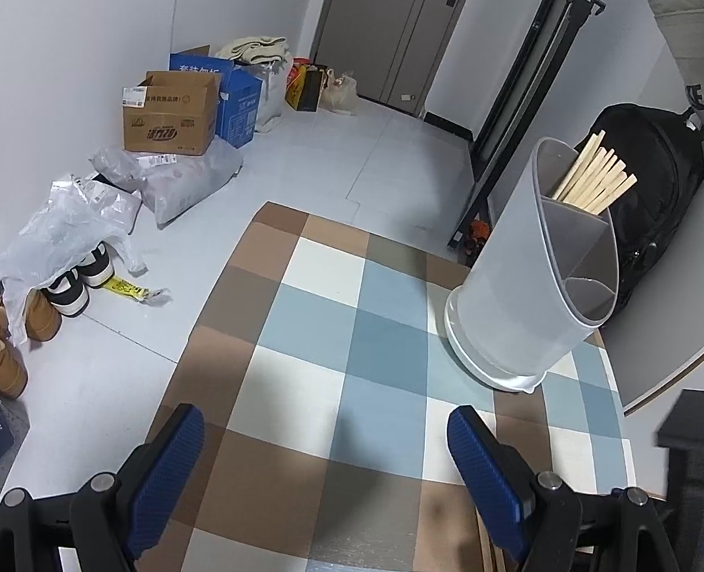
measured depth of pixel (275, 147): 130.8 cm
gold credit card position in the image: not in this picture
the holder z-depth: 19.8 cm
